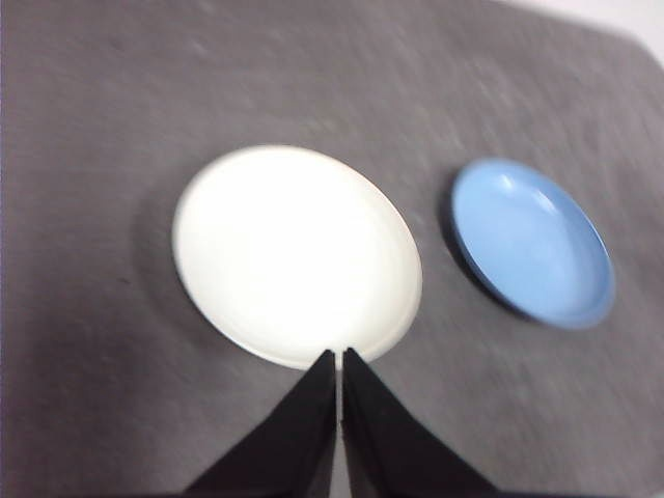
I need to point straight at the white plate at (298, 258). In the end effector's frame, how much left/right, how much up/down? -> left: 3.6 cm / down: 7.5 cm
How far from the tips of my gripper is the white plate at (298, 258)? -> 27.6 cm
